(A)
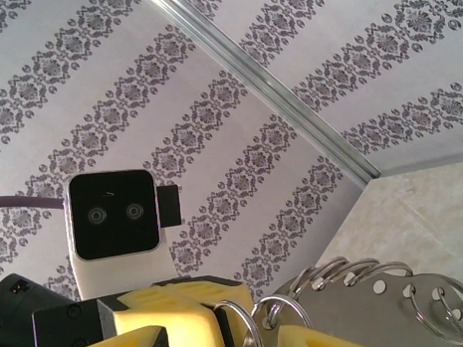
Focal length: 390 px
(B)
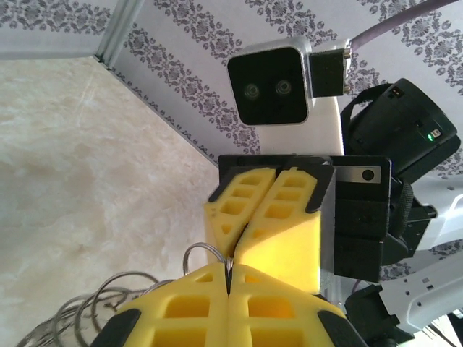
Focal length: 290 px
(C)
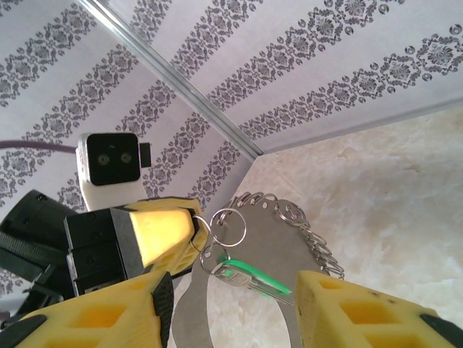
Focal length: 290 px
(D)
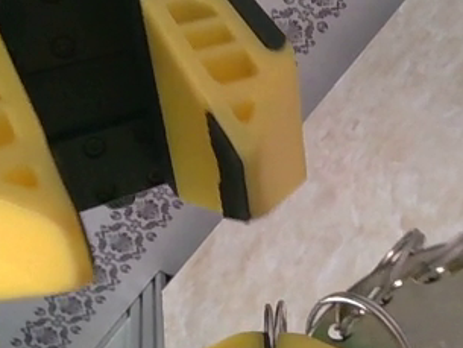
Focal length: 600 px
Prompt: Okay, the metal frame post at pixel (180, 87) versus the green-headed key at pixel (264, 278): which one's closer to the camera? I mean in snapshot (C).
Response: The green-headed key

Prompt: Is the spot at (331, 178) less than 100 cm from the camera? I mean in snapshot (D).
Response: Yes

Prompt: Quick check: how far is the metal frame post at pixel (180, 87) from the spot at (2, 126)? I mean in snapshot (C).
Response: 44.2 cm

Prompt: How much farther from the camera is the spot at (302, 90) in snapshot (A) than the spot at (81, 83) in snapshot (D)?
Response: 59.8 cm

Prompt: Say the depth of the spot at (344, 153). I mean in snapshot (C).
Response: 56.4 cm

